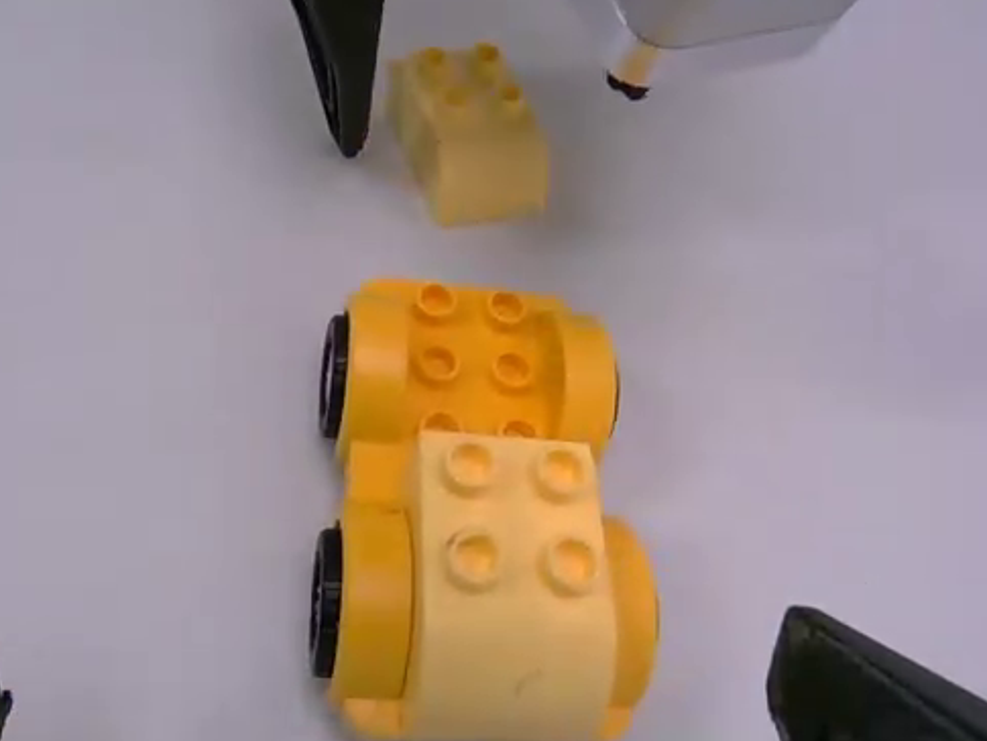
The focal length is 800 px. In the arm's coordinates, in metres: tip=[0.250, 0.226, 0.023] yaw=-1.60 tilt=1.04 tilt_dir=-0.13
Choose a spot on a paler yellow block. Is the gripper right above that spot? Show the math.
Paler yellow block: pixel (509, 650)
Spot straight below the gripper: (337, 725)
Gap right in the image: about 0.025 m
Gap up in the image: about 0.009 m
Image right, in the arm's axes = (cos(yaw), sin(yaw)) = (cos(-1.60), sin(-1.60)) = (-0.029, -1.000)
Image up, in the arm's axes = (-sin(yaw), cos(yaw)) = (1.000, -0.029)
Move = gap right * image right + gap up * image up = 0.025 * (-0.029, -1.000) + 0.009 * (1.000, -0.029) = (0.008, -0.025) m
New position = tip + move = (0.250, 0.226) + (0.008, -0.025) = (0.258, 0.201) m
Distance to move = sqrt(0.008^2 + (-0.025)^2) = 0.026 m
Lined up (within 0.02 m)? 0.026 >= 0.02, so no
